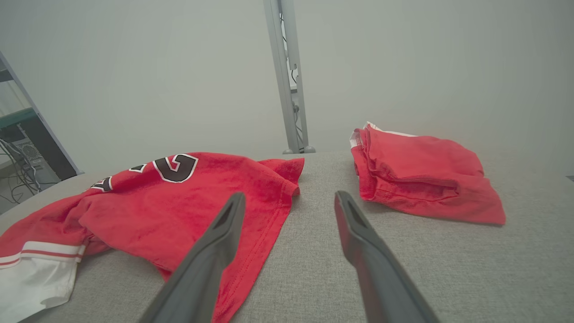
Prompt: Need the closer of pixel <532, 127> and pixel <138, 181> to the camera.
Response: In the comparison between pixel <532, 127> and pixel <138, 181>, the closer to the camera is pixel <138, 181>.

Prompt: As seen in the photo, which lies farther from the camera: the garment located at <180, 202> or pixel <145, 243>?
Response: Looking at the garment located at <180, 202> and pixel <145, 243>, the one further back is the garment located at <180, 202>.

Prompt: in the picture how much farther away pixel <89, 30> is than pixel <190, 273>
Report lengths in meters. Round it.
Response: Measured from the camera, pixel <89, 30> sits behind pixel <190, 273> by 0.60 metres.

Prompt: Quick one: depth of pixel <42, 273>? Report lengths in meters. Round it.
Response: The scene depth at pixel <42, 273> is 0.21 metres.

